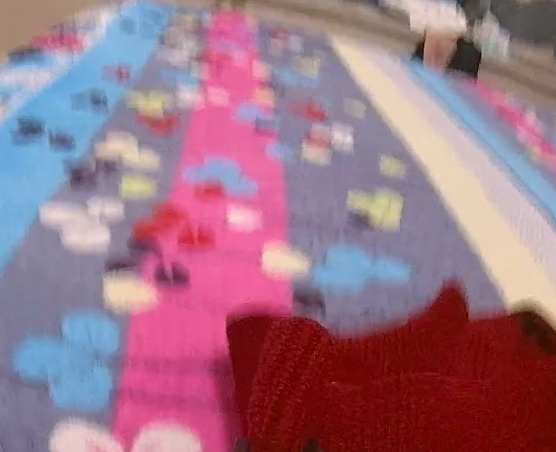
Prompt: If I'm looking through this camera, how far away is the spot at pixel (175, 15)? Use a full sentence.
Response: The spot at pixel (175, 15) lies at roughly 125.7 centimeters from the camera.

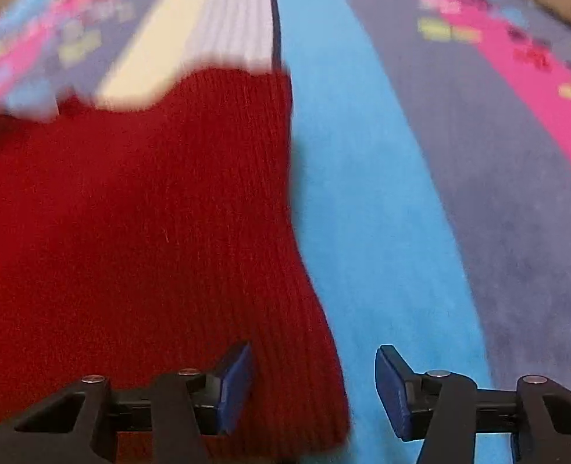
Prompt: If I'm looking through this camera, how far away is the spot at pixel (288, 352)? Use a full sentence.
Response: The spot at pixel (288, 352) lies at roughly 14.4 centimeters from the camera.

